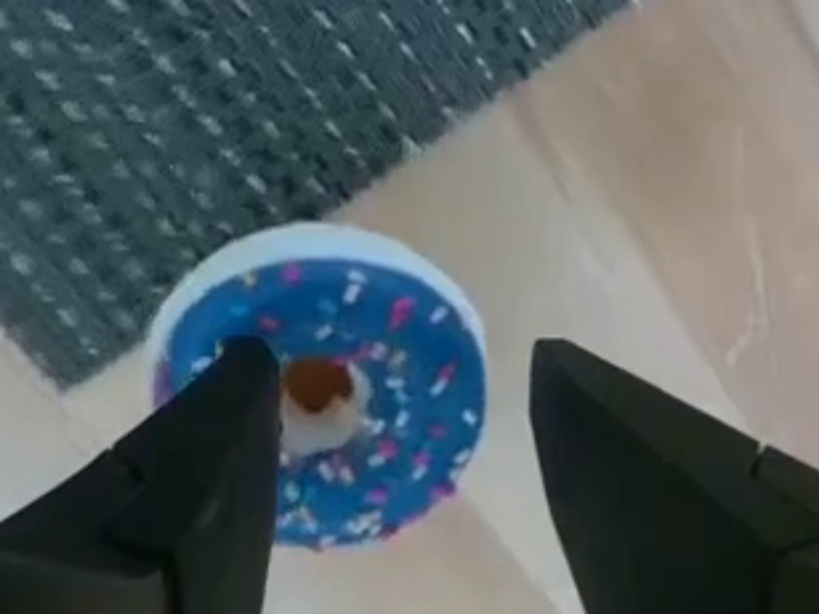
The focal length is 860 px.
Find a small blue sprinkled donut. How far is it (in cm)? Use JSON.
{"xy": [389, 437], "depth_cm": 11.3}
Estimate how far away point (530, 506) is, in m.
0.142
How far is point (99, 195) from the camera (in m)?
0.125
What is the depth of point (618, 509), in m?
0.081
